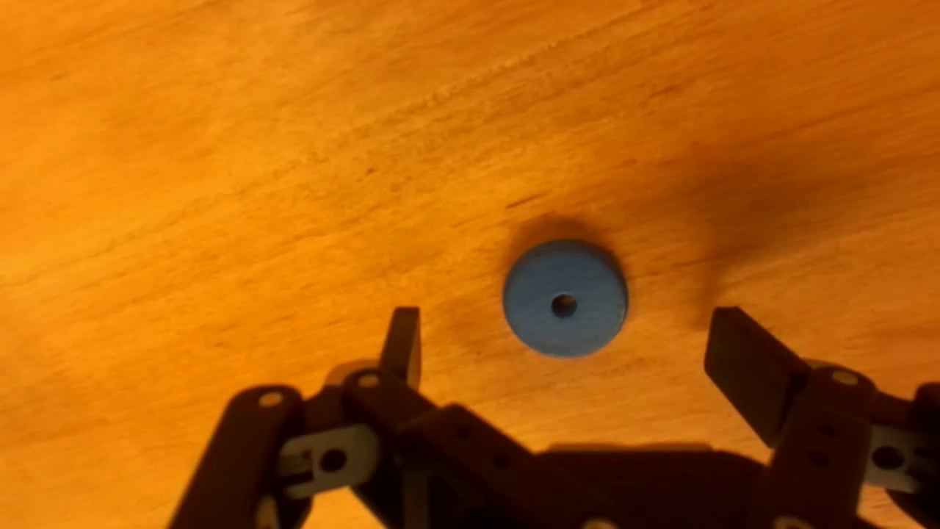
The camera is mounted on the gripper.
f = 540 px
The distance between the lens and the table near (219,184) is 7.0 in.
The distance between the lens and the blue disc near (563,335) is 6.6 in.
To fit around the blue disc near (563,335), the fingers should spread 1.5 in.
